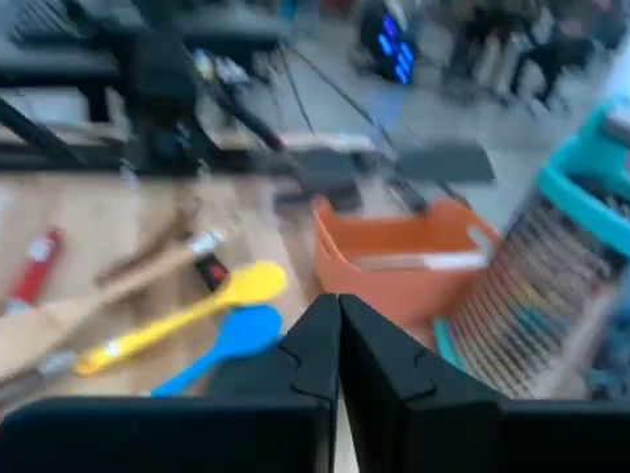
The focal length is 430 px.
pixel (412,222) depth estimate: 54.5 cm
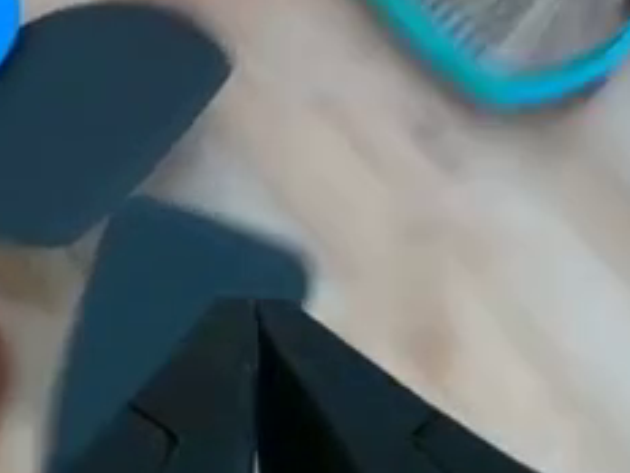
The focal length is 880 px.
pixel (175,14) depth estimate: 36.3 cm
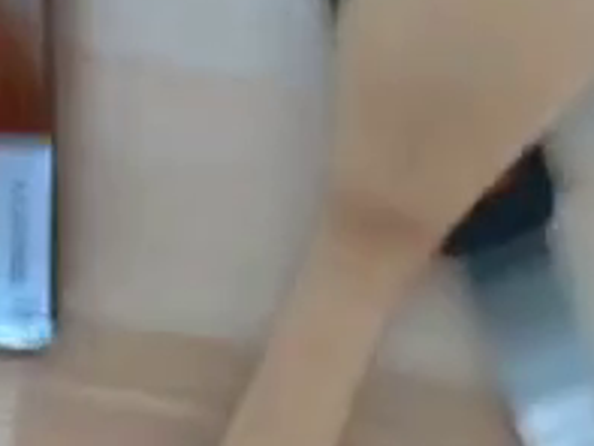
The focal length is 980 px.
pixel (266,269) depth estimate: 19.5 cm
